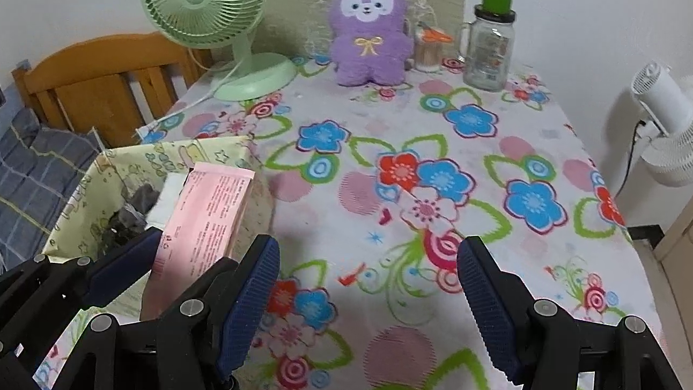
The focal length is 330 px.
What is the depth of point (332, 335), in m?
0.248
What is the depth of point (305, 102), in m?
0.535
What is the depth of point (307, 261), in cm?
30.6
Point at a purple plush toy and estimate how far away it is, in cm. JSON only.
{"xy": [371, 47], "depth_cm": 53.2}
